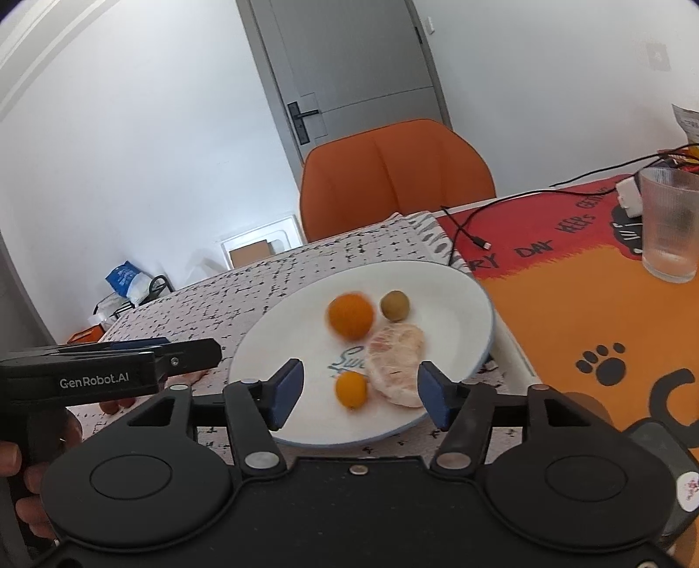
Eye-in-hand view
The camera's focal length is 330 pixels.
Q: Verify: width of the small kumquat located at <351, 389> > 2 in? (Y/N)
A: N
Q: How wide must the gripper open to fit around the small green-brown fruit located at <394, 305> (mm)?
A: Roughly 27 mm.
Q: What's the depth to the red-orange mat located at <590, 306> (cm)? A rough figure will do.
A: 24 cm, roughly.
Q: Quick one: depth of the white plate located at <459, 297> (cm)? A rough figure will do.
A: Around 25 cm.
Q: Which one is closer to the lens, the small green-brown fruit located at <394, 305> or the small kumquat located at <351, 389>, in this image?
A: The small kumquat.
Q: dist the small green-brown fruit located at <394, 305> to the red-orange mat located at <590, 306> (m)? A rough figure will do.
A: They're about 0.18 m apart.
